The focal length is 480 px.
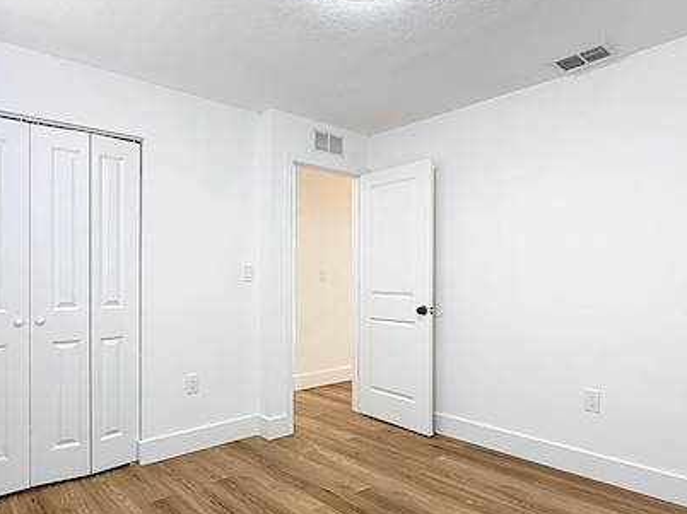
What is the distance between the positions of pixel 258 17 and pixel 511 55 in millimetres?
1399

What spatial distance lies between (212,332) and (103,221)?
1028 mm

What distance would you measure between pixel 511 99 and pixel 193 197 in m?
2.23

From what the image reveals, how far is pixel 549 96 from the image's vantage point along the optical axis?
3183 mm

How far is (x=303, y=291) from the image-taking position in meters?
5.26

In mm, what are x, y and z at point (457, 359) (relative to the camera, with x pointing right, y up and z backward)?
(843, -779, -3566)

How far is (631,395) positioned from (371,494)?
1.56 m

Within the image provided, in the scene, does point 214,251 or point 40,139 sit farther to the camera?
point 214,251

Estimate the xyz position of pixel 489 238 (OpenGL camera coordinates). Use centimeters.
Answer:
(102, 12, -346)

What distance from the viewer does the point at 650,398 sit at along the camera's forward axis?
263 cm

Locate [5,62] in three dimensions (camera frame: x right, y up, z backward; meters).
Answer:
(-1.77, 1.01, -2.52)

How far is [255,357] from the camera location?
3521mm

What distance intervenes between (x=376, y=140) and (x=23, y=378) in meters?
3.18

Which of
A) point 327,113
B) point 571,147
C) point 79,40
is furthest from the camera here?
point 327,113

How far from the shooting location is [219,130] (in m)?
3.42

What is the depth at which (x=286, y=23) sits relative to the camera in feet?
7.85

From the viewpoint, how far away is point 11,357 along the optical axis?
7.93 feet

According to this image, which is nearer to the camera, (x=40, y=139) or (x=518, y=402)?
(x=40, y=139)

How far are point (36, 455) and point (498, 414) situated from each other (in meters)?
2.88

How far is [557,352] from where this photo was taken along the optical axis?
3030 millimetres

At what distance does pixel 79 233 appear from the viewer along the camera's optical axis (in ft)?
8.86

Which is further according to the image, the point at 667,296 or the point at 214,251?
the point at 214,251

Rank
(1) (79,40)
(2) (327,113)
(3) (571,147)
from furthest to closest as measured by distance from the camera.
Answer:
(2) (327,113), (3) (571,147), (1) (79,40)
